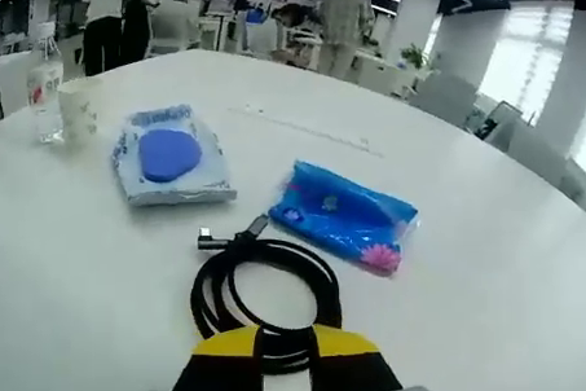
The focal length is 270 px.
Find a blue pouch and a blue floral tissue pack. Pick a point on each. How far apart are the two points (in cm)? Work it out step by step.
Blue pouch: pixel (353, 222), depth ≈ 26.2 cm
Blue floral tissue pack: pixel (167, 157), depth ≈ 28.5 cm
Offset in the image plane ≈ 21.2 cm
Depth offset = 28.5 − 26.2 = 2.3 cm
Distance = √(offset in the image plane² + depth offset²) = √(21.2² + 2.3²) = 21.3 cm
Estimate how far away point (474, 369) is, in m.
0.16
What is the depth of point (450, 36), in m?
3.81
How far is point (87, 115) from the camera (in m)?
0.27
